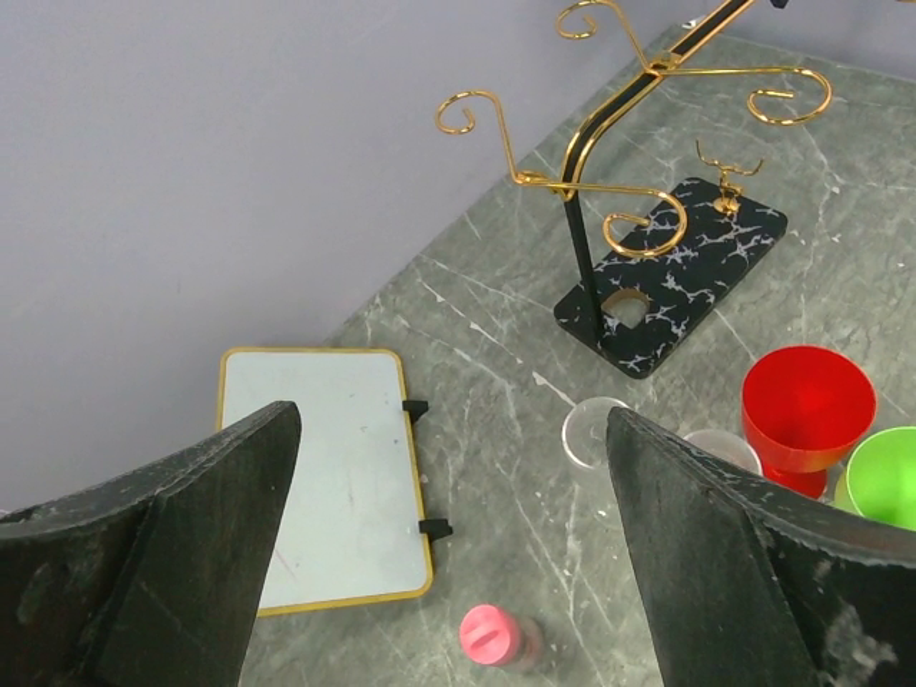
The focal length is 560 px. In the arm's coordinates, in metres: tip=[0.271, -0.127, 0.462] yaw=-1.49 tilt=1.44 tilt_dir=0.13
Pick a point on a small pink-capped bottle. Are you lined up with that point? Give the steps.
Small pink-capped bottle: at (497, 637)
Going straight down, the gripper lands at: (619, 618)
Gap right in the image: about -0.081 m
Gap up in the image: about -0.025 m
Image right, in the arm's axes = (cos(yaw), sin(yaw)) = (cos(-1.49), sin(-1.49)) = (0.081, -0.997)
Image up, in the arm's axes = (-sin(yaw), cos(yaw)) = (0.997, 0.081)
Move = gap right * image right + gap up * image up = -0.081 * (0.081, -0.997) + (-0.025) * (0.997, 0.081) = (-0.031, 0.079) m
New position = tip + move = (0.271, -0.127) + (-0.031, 0.079) = (0.240, -0.048) m
Length of the move = sqrt((-0.031)^2 + 0.079^2) = 0.085 m
Lined up (within 0.02 m)? 0.085 >= 0.02, so no
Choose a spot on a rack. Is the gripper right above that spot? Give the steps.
Rack: at (663, 67)
Going straight down, the gripper lands at: (619, 618)
Gap right in the image: about 0.112 m
Gap up in the image: about 0.361 m
Image right, in the arm's axes = (cos(yaw), sin(yaw)) = (cos(-1.49), sin(-1.49)) = (0.081, -0.997)
Image up, in the arm's axes = (-sin(yaw), cos(yaw)) = (0.997, 0.081)
Move = gap right * image right + gap up * image up = 0.112 * (0.081, -0.997) + 0.361 * (0.997, 0.081) = (0.369, -0.082) m
New position = tip + move = (0.271, -0.127) + (0.369, -0.082) = (0.640, -0.209) m
Length of the move = sqrt(0.369^2 + (-0.082)^2) = 0.378 m
Lined up (within 0.02 m)? 0.378 >= 0.02, so no
